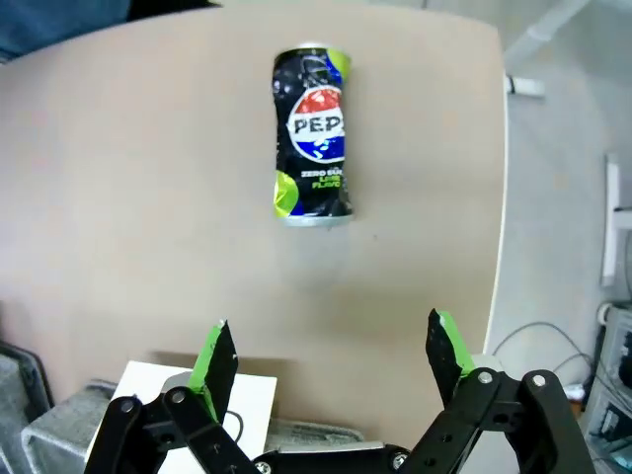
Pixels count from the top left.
Which is nearer to the camera, would you say: the Pepsi can at (314, 136) or the spot at (85, 298)? The Pepsi can at (314, 136).
Which is nearer to the camera, would you say: the spot at (616, 218) or the spot at (158, 303)? The spot at (158, 303).
Which is nearer to the camera, would you say: the spot at (124, 146) or the spot at (535, 448)? The spot at (535, 448).
What's the depth of the spot at (393, 114) in this frame (cm)? Around 24.5 centimetres.
